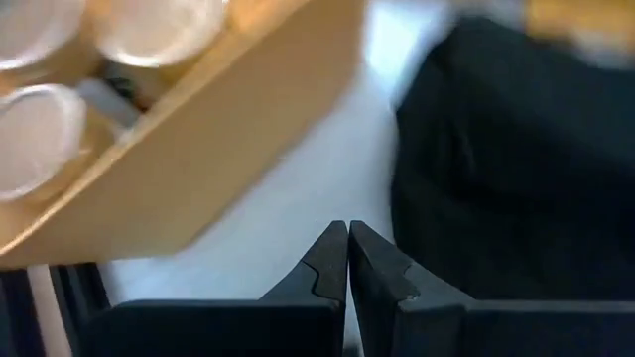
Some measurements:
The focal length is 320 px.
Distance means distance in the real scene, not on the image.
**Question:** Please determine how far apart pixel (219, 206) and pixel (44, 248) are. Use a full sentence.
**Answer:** The direct distance between pixel (219, 206) and pixel (44, 248) works out to 10.3 cm.

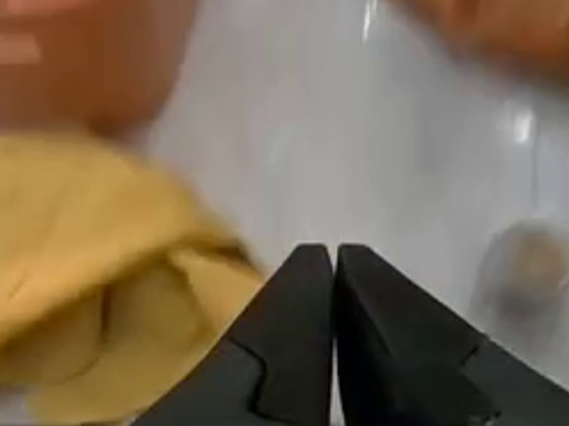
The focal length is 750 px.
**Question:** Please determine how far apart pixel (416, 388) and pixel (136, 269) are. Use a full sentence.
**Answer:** The direct distance between pixel (416, 388) and pixel (136, 269) works out to 30.5 cm.

